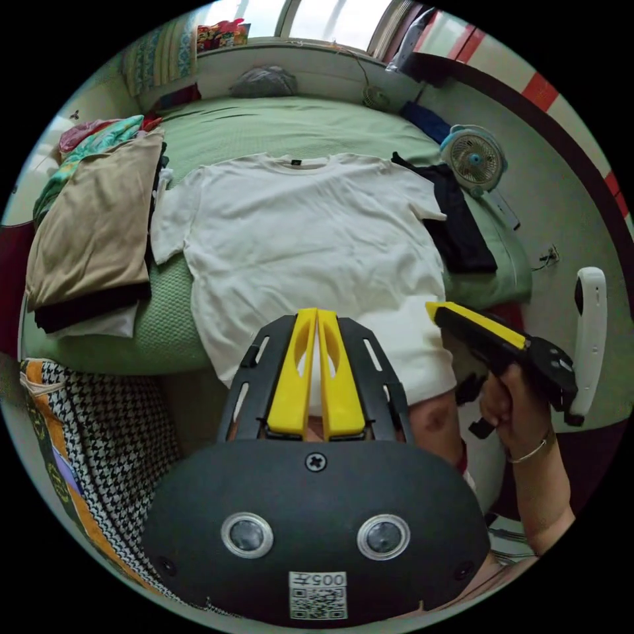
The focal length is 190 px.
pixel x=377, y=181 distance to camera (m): 0.371
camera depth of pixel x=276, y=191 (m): 0.306
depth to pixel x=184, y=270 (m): 0.250
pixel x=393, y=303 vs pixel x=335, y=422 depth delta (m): 0.249
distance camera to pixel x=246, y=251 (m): 0.275
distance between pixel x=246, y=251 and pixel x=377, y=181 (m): 0.364
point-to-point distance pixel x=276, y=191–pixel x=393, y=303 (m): 0.311
